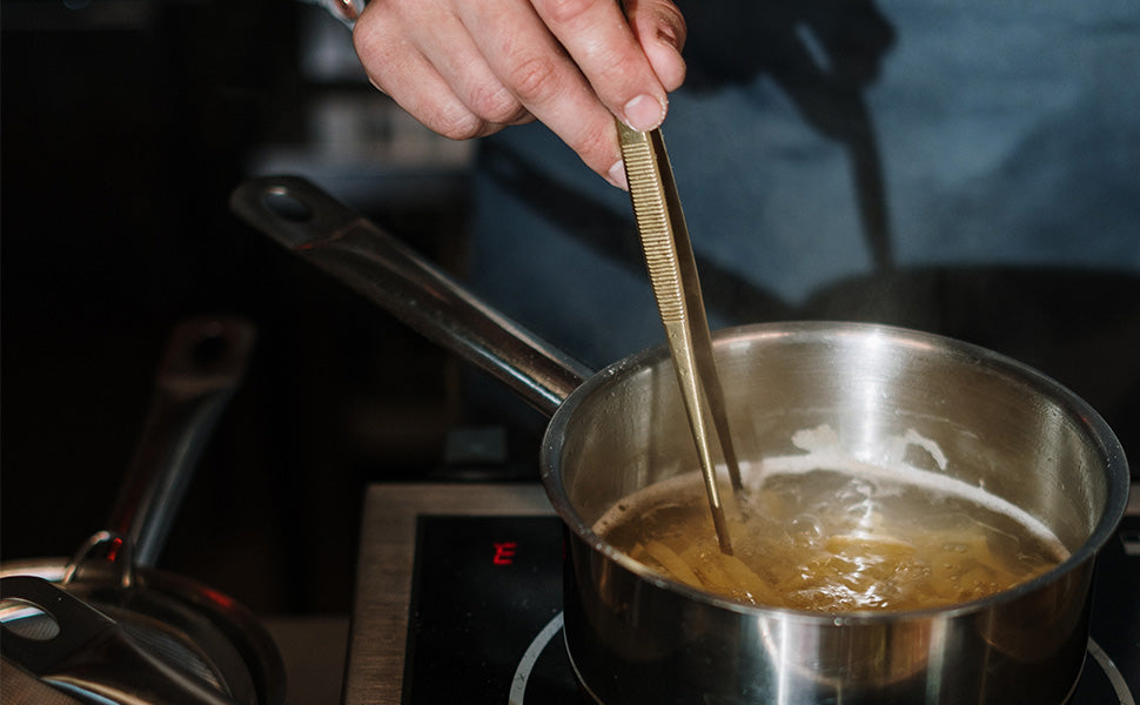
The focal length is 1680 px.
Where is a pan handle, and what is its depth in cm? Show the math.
Location: (407, 286)
Edges: (245, 183), (569, 391)
Apparent size = √((569 − 245)² + (391 − 183)²) = 385 px
True size ≈ 14.3 cm
Distance from the camera = focal length × true size ÷ apparent size = 1680 × 14.3 ÷ 385 = 62.4 cm
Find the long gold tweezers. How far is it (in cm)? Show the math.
Location: (681, 304)
Edges: (638, 132), (730, 551)
Apparent size = √((730 − 638)² + (551 − 132)²) = 429 px
True size ≈ 13.7 cm
Distance from the camera = focal length × true size ÷ apparent size = 1680 × 13.7 ÷ 429 = 53.7 cm
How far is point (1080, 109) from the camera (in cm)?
81.9
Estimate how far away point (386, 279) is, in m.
0.626
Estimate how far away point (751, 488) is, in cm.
61.3
